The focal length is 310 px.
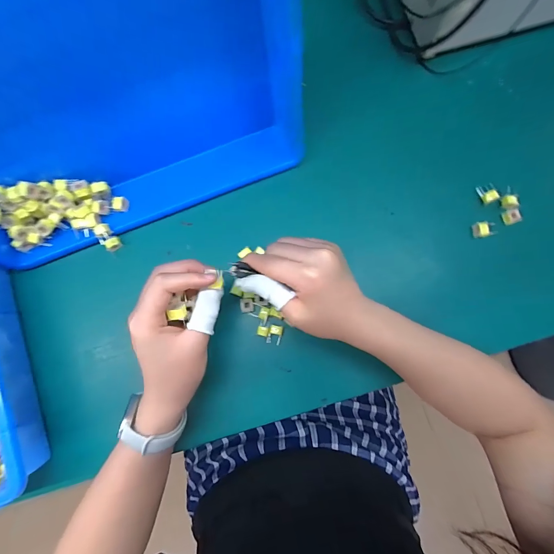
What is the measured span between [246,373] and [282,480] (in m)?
0.161

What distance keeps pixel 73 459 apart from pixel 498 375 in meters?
0.469

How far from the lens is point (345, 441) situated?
430mm

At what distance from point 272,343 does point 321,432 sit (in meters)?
0.166

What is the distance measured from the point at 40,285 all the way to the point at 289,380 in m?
0.311

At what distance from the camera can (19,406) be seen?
0.325m

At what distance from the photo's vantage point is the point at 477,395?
31.3 cm

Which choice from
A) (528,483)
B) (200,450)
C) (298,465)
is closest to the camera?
(528,483)

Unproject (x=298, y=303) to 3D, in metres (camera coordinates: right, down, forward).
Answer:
(0.019, 0.023, 0.273)

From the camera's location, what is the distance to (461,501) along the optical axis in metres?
0.674

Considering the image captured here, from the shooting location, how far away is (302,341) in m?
0.361

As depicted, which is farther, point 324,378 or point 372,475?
point 372,475

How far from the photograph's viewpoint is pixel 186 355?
0.273 metres

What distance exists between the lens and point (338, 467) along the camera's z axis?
0.406m

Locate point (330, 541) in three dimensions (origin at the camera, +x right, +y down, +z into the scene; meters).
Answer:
(0.065, 0.316, 0.373)

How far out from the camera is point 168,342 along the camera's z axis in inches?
10.44

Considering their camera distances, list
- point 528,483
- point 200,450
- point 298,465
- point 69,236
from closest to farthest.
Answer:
point 528,483, point 69,236, point 298,465, point 200,450

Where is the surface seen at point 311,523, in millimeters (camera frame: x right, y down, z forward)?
(43, 302, 383)

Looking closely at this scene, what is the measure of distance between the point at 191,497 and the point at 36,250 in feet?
1.314

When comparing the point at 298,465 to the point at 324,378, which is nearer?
the point at 324,378

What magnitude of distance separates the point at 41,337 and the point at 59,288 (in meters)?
0.060

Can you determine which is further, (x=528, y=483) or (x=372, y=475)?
(x=372, y=475)

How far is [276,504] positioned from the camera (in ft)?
1.299
